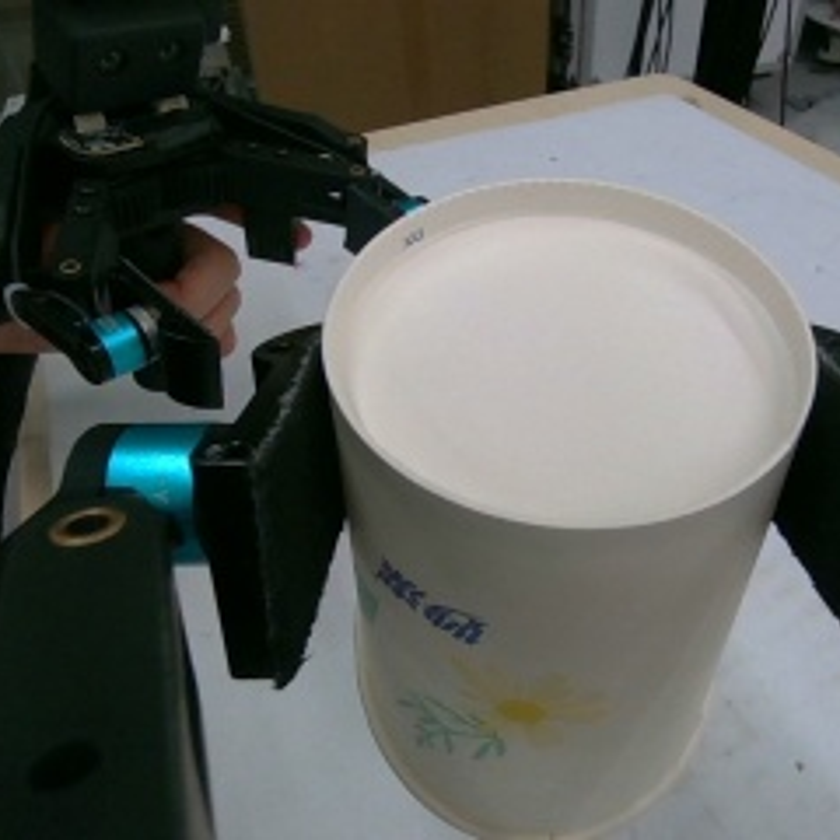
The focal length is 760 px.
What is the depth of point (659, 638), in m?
0.091
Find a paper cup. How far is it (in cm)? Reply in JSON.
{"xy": [481, 337], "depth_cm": 9.2}
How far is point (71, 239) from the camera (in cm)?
20.0
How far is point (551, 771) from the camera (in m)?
0.106
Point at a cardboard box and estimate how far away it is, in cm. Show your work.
Position in the image: (372, 61)
Opposite edges: (253, 66), (544, 66)
Size in the image = 544 - 253 = 291 px
Physical size ≈ 71.0 cm
Distance = focal length × physical size / size in the image = 760 × 71.0 / 291 = 185.4 cm
